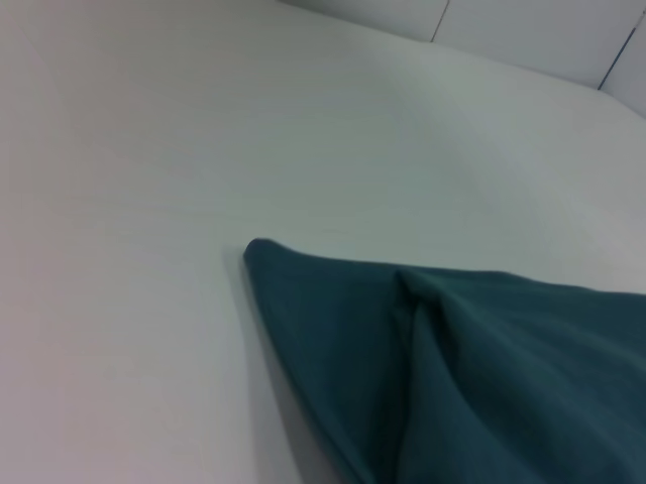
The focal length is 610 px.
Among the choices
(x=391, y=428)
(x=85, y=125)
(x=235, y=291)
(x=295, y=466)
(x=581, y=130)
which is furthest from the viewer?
(x=581, y=130)

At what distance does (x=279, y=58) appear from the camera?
0.669m

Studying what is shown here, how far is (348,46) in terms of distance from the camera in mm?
809

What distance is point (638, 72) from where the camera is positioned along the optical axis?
43.39 inches

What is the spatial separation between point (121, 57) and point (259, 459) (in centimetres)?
40.1

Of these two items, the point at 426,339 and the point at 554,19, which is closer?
the point at 426,339

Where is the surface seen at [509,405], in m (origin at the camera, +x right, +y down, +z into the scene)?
(0.091, 0.075, 0.292)

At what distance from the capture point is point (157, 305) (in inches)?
11.50

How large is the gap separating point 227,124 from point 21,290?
0.821 ft

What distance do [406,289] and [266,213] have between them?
0.102 metres

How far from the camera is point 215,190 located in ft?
1.304

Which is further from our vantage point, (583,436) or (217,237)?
(217,237)

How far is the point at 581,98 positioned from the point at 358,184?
2.371ft

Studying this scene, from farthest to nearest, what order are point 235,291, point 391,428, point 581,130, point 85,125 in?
point 581,130, point 85,125, point 235,291, point 391,428

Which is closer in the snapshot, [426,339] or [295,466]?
[295,466]

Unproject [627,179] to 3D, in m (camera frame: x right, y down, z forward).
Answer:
(0.366, -0.079, 0.731)

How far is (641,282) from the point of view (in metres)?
0.500

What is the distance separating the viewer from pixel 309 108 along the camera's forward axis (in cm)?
57.6

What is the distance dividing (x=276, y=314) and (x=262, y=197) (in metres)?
0.120

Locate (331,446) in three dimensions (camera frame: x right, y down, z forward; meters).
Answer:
(0.006, 0.083, 0.256)

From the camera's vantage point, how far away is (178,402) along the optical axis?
25.0 centimetres

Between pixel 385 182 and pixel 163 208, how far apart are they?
0.659 feet

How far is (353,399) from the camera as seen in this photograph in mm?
283
